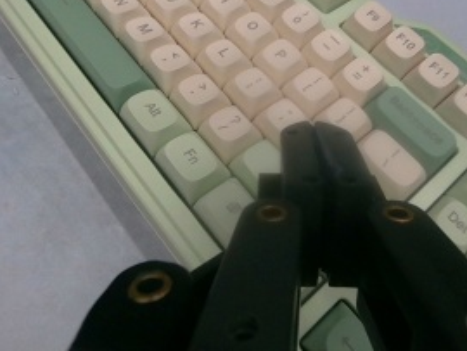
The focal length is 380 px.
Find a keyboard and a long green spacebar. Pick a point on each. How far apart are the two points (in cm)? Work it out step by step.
Keyboard: pixel (204, 40), depth ~ 15.6 cm
Long green spacebar: pixel (120, 78), depth ~ 14.1 cm
Difference across the image ~ 3.4 cm
Depth difference = 15.6 - 14.1 = 1.5 cm
Total distance = sqrt(difference across the image**2 + depth difference**2) = sqrt(3.4**2 + 1.5**2) = 3.7 cm
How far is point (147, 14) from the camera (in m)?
0.161
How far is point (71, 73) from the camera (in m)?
0.147
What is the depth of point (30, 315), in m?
0.122
